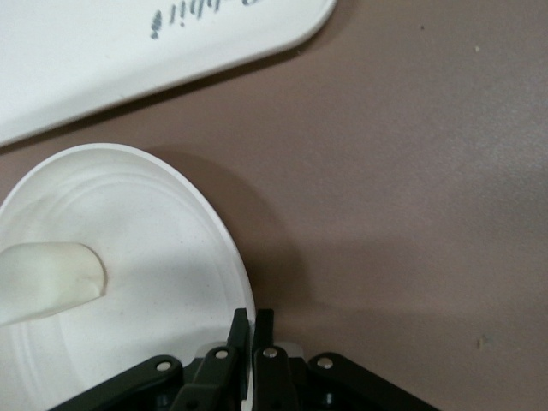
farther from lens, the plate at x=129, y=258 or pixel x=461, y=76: the plate at x=129, y=258
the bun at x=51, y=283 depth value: 6.6 in
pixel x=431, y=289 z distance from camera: 6.1 in
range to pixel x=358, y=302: 6.4 in
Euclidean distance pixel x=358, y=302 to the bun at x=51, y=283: 6.2 in
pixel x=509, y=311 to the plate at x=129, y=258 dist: 7.6 in
